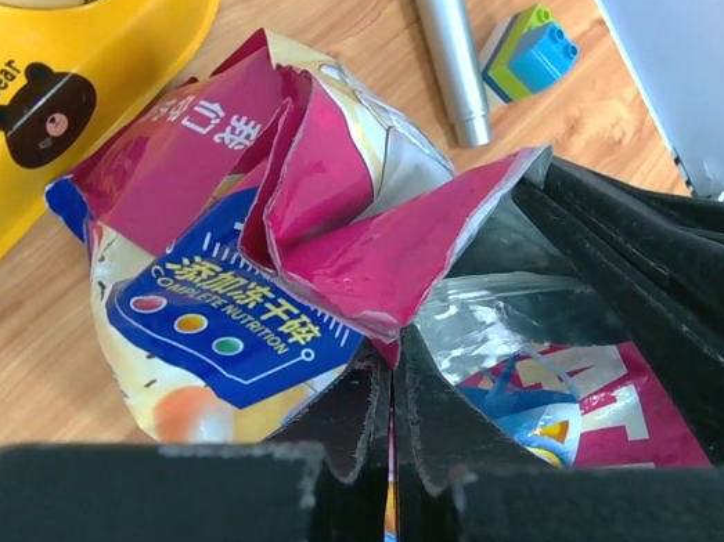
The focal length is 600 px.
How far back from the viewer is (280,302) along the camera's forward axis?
8.34 inches

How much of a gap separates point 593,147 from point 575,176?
42.6cm

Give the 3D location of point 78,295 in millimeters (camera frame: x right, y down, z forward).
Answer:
(-154, 13, 334)

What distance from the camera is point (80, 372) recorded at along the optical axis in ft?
1.10

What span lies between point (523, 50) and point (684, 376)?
340 mm

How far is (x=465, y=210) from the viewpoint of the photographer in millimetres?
114

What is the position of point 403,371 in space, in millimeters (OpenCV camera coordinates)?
(8, 18, 109)

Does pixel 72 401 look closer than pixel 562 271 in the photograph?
No

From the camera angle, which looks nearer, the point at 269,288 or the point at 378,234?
the point at 378,234

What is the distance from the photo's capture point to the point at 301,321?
0.720 feet

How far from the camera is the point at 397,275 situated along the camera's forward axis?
0.11 metres

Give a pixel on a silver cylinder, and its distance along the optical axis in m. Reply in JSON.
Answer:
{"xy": [440, 25], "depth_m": 0.416}

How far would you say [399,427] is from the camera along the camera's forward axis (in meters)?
0.09

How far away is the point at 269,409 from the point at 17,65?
0.20 meters

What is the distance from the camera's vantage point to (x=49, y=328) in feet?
1.07

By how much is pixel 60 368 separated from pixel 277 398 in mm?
156

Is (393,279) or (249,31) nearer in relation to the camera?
(393,279)

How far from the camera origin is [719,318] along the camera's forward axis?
0.11 meters
